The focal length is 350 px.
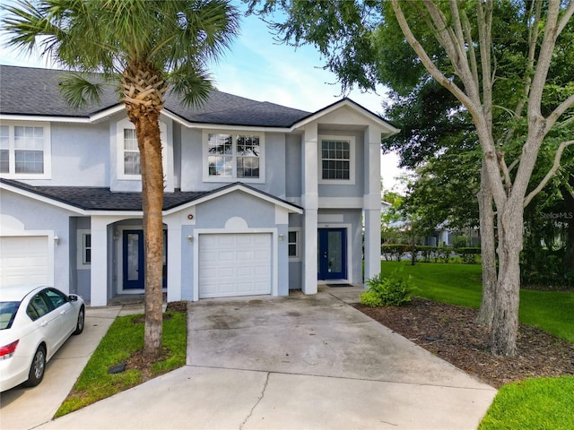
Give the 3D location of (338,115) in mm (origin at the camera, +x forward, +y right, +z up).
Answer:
(13039, 1941, 3764)

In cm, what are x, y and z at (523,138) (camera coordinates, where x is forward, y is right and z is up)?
(769, 525, 170)

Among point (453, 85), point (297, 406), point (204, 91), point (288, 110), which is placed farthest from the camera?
point (288, 110)

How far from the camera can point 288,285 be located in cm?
1287

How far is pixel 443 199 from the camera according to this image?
56.4ft

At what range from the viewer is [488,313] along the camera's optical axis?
29.0ft

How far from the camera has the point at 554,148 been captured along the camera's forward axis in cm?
725

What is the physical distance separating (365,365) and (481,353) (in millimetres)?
2563

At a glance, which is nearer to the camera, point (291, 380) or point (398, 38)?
point (291, 380)

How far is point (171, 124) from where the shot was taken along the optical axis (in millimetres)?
12781

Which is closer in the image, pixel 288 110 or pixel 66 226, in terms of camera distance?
pixel 66 226

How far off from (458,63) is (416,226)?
13.8m

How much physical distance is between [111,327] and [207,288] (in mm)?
3684

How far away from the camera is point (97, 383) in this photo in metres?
5.75

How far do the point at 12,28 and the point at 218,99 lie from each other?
9.43 metres

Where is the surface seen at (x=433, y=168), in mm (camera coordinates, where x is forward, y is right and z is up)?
(16234, 6872, 2164)

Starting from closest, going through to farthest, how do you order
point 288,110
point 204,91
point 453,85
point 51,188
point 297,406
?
point 297,406 → point 453,85 → point 204,91 → point 51,188 → point 288,110

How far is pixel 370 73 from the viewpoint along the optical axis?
13.7 metres

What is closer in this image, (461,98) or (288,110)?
(461,98)

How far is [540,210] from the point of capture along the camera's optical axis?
14477 millimetres

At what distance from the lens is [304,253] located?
13008 millimetres

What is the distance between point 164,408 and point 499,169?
771 centimetres

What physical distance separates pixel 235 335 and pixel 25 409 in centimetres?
410
